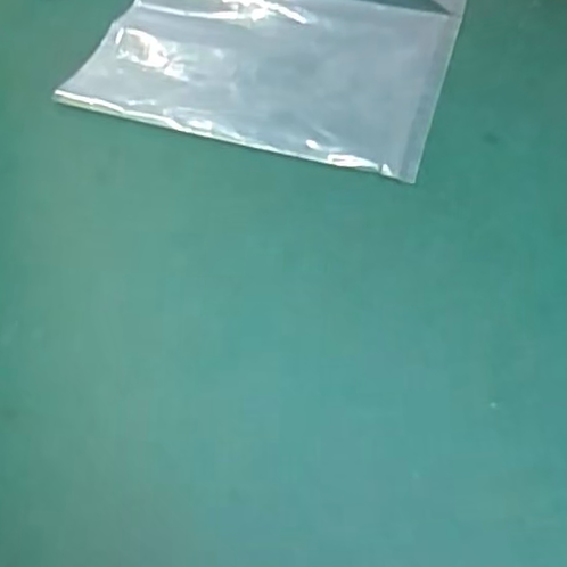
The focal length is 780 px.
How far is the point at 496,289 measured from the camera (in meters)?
0.345

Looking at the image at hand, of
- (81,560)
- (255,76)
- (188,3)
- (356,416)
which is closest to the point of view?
(81,560)

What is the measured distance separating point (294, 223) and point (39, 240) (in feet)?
0.397

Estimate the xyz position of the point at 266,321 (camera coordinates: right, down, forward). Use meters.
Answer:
(-0.008, 0.016, 0.333)

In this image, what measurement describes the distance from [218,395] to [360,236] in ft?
0.338

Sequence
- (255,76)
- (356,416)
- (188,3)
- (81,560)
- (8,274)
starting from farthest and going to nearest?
(188,3)
(255,76)
(8,274)
(356,416)
(81,560)

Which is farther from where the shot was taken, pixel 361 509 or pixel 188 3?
pixel 188 3

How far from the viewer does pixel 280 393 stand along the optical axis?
0.311 m

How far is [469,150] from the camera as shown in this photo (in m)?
0.394

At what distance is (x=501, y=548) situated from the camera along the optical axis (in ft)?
0.906

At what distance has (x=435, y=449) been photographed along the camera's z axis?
0.297 metres

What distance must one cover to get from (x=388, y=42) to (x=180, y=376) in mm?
237

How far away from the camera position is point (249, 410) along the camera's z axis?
30.7cm

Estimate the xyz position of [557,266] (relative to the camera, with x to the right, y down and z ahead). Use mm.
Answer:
(117, -8, 355)

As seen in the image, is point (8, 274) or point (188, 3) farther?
point (188, 3)

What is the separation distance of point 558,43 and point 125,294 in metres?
0.286

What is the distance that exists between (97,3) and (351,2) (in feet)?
0.520

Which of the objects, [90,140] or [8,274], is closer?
[8,274]

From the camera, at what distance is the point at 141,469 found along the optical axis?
0.954ft

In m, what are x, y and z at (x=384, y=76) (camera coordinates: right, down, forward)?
(0.053, -0.112, 0.427)

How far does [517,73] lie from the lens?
0.433 m

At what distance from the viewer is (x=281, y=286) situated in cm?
34.4

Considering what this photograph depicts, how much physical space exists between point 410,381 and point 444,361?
1.8 cm
